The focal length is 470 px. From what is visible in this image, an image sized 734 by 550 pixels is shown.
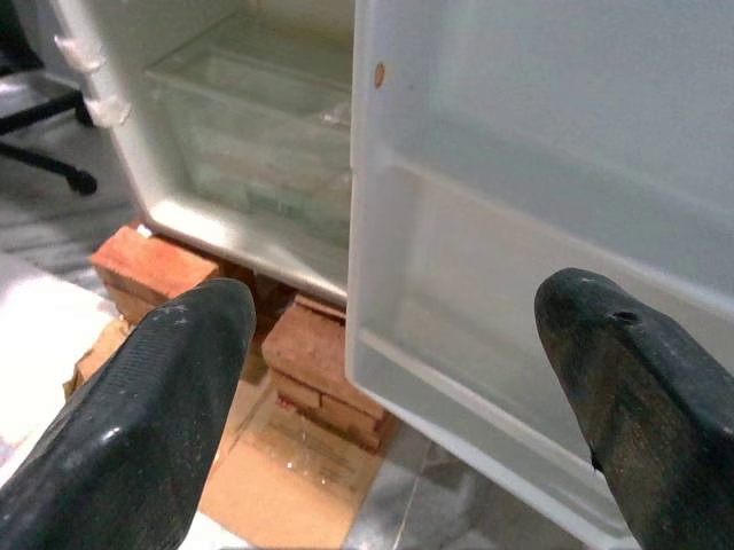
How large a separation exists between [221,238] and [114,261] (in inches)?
7.82

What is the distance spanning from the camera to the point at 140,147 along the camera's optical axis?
0.699m

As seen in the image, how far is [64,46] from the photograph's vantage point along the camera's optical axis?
55.5cm

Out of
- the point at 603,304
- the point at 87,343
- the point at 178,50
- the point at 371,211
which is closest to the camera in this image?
the point at 603,304

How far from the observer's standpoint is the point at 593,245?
0.892ft

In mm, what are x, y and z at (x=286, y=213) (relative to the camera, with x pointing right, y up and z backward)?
(-134, 104, -768)

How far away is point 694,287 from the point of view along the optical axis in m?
0.249

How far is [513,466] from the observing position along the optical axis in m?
0.471

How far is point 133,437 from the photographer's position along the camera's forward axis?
56mm

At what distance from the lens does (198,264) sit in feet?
2.589

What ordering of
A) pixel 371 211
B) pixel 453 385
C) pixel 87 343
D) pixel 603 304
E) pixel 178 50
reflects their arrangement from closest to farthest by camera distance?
pixel 603 304 → pixel 371 211 → pixel 453 385 → pixel 178 50 → pixel 87 343

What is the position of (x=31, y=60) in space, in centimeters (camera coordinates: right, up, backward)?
(-66.7, 43.2, -92.4)

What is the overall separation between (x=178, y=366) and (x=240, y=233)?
0.731 m

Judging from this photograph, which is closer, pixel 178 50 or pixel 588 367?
pixel 588 367

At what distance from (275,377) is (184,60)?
51.6cm

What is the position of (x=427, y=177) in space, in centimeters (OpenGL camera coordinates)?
(4.2, 7.0, -32.8)

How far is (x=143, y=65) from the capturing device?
64.4 centimetres

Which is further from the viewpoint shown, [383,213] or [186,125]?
[186,125]

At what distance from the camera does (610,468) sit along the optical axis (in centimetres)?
7.5

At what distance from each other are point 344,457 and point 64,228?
0.841 m

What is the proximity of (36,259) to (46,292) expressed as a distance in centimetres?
10.7

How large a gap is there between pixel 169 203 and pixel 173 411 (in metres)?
0.808

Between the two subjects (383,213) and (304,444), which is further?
(304,444)
